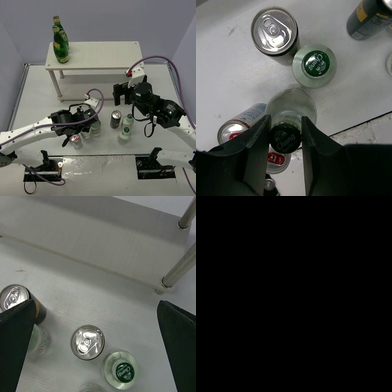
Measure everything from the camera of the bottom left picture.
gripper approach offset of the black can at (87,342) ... 5.3 centimeters
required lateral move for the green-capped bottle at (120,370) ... right
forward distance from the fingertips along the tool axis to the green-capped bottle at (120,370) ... 0.7 centimeters
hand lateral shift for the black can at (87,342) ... left: 1.3 centimeters
